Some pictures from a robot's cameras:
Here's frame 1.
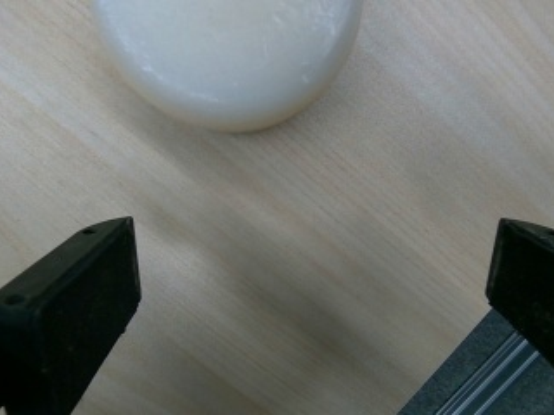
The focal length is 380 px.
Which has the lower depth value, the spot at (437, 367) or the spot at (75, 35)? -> the spot at (75, 35)
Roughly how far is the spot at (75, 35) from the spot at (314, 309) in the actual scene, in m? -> about 0.12 m
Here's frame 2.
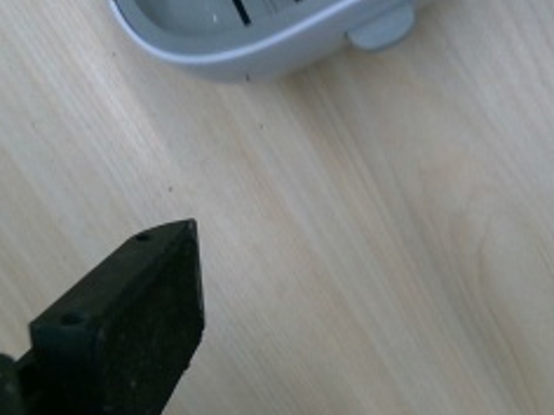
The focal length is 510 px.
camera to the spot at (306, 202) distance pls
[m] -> about 0.20 m
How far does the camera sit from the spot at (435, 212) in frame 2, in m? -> about 0.20 m
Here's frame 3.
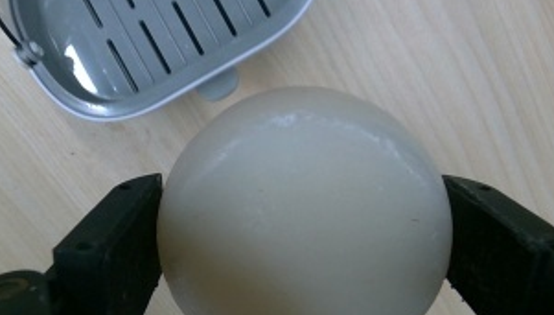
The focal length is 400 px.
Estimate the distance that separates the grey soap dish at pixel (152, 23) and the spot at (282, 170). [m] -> about 0.13 m
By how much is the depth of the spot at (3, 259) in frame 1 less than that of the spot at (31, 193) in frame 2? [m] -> 0.09 m
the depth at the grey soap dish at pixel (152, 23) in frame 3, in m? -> about 0.18 m
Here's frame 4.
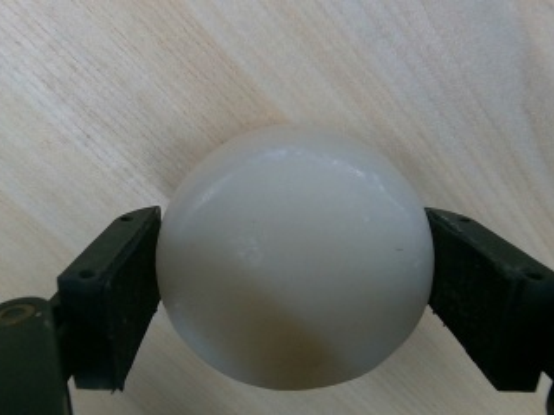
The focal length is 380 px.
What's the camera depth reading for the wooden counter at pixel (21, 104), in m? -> about 0.11 m
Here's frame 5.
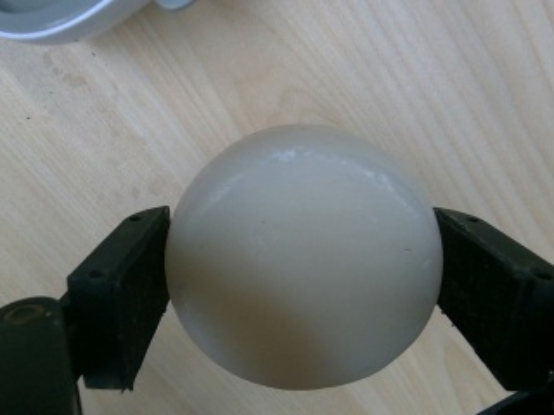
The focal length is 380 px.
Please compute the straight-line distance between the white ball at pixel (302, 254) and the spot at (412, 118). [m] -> about 0.13 m
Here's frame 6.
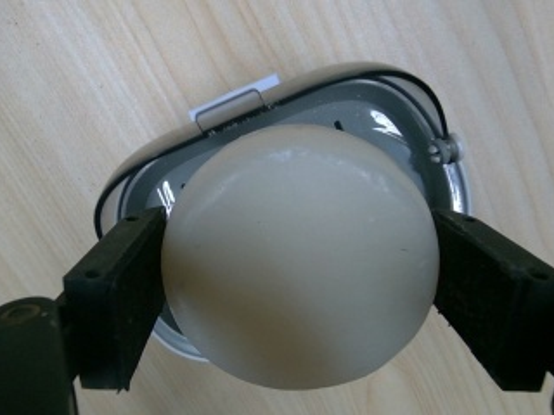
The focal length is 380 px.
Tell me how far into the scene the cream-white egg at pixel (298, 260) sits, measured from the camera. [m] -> about 0.08 m
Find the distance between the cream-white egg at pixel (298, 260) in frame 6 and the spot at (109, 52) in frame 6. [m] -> about 0.14 m
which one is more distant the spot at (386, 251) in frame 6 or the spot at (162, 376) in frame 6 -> the spot at (162, 376) in frame 6
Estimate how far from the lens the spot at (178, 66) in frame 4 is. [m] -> about 0.11 m
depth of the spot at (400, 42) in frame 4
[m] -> about 0.11 m
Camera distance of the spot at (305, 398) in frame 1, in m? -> about 0.14 m
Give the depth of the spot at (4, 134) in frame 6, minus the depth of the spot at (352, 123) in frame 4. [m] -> 0.06 m
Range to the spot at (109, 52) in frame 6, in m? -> about 0.16 m
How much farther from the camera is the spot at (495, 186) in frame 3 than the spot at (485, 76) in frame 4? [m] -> 0.14 m
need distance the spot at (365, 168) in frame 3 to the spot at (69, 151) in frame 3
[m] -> about 0.19 m
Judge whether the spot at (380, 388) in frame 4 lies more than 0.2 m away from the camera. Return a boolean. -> false
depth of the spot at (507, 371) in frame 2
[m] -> about 0.20 m
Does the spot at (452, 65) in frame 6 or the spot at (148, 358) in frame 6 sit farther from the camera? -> the spot at (148, 358) in frame 6
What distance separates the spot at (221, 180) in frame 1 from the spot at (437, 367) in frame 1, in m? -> about 0.10 m
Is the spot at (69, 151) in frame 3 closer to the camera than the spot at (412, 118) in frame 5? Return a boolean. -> false
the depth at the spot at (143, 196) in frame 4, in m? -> about 0.12 m
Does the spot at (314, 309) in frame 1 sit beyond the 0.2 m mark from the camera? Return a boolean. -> false
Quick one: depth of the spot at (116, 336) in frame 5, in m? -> about 0.07 m
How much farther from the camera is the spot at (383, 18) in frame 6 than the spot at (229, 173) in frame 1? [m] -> 0.04 m
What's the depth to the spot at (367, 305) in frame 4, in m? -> about 0.08 m
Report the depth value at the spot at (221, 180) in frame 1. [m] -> about 0.12 m
